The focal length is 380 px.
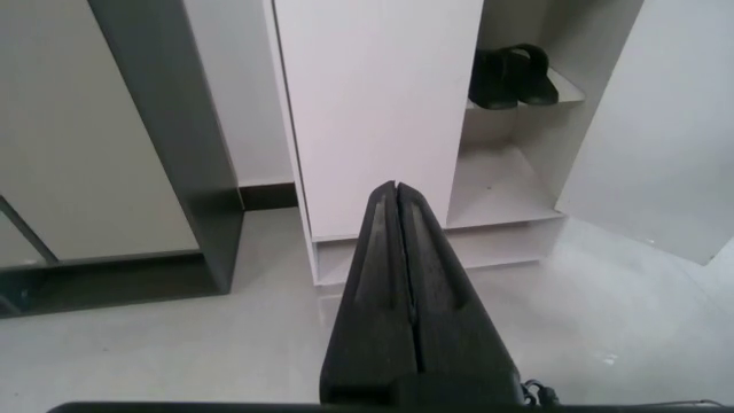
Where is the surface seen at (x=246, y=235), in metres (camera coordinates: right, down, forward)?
(-0.286, 0.059, 0.908)

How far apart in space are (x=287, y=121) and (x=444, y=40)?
240 mm

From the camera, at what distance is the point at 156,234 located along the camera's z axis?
2.130 feet

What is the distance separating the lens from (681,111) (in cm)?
54.8

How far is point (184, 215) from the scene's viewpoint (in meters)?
0.631

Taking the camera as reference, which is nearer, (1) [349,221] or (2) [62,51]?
(2) [62,51]

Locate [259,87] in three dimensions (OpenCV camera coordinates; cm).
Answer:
(-22.3, -26.1, 79.8)

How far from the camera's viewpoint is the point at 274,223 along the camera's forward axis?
94.0 cm

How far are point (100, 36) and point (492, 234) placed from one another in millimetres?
750

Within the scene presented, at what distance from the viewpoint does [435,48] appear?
496 millimetres

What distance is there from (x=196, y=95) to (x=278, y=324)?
466 millimetres

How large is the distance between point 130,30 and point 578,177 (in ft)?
2.441

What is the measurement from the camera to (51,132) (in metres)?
0.506

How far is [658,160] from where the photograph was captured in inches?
23.48

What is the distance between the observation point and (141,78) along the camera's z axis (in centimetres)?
50.6

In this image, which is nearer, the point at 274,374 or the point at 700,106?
the point at 700,106

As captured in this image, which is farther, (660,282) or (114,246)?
(660,282)

